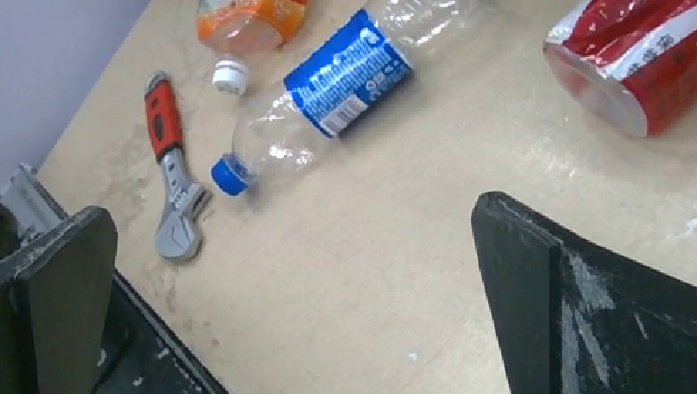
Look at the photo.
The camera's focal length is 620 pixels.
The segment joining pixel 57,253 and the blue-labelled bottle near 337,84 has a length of 326mm.
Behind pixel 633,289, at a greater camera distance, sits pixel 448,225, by 304mm.
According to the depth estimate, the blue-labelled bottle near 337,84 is 422mm from the camera.
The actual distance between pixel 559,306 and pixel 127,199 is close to 550mm.
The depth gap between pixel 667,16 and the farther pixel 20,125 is 419mm.
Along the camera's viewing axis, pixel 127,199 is 590mm out.
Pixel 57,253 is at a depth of 111mm.
